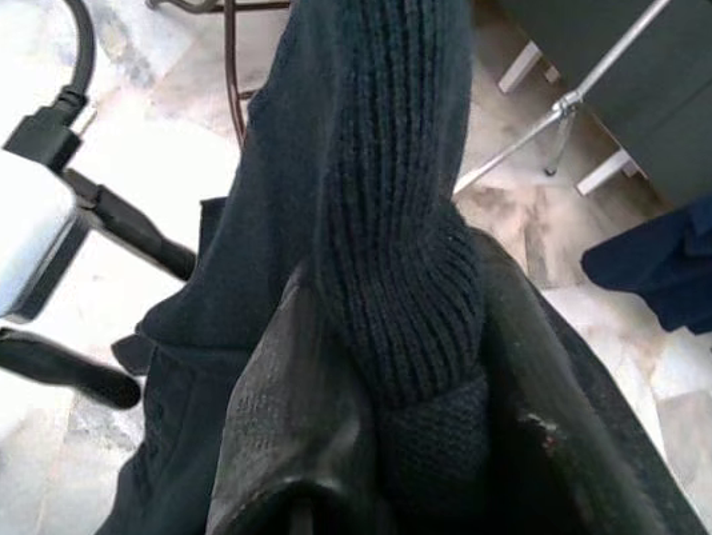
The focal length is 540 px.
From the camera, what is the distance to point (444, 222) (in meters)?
0.06

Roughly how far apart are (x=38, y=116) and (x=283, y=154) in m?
0.11

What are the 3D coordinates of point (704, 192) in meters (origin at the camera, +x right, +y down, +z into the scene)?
(0.743, -0.159, 1.182)

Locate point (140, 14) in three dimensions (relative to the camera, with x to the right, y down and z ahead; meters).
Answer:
(-0.490, -0.577, 1.210)

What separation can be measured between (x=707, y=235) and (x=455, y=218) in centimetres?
103.8

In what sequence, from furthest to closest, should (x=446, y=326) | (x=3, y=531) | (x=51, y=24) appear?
(x=51, y=24) → (x=3, y=531) → (x=446, y=326)

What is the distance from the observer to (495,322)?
64 mm

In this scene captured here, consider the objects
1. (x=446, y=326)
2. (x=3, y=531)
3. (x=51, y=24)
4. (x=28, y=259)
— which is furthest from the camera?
(x=51, y=24)

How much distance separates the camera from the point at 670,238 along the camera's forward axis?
0.99m

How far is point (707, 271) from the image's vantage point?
3.302 feet

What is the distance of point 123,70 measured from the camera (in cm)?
111.7

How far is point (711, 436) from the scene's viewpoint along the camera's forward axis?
1.24 m

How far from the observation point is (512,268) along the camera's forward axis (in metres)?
0.07

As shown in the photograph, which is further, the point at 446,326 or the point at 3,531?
the point at 3,531

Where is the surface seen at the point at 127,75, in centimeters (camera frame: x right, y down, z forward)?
(-48.0, -40.3, 111.4)

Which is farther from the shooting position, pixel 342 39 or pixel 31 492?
pixel 31 492

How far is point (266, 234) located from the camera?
114mm

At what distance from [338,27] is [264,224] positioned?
2.30 inches

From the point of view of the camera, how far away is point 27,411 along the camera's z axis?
785 mm
